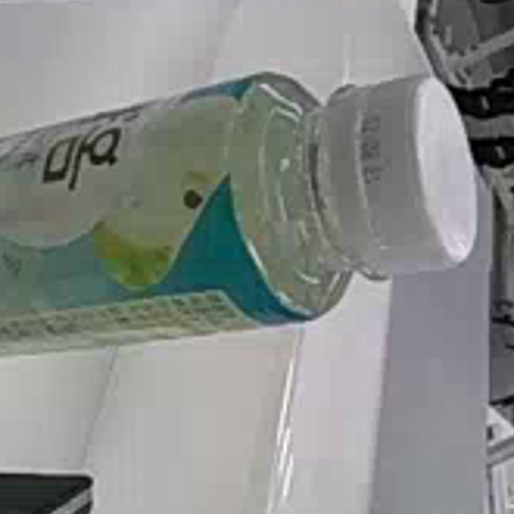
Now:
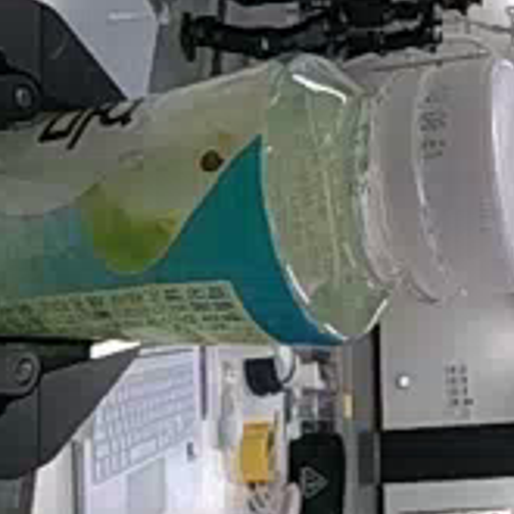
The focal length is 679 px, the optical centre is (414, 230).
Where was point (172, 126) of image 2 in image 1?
moved
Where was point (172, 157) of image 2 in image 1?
moved
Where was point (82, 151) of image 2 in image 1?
moved
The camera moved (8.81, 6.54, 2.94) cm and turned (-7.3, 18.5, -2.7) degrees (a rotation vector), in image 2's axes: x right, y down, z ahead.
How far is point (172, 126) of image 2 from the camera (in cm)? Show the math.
Same point in image 1: it moved, so can't triangulate
Depth ≈ 12.7 cm
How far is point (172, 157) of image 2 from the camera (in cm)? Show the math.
Same point in image 1: it moved, so can't triangulate
Depth ≈ 12.3 cm
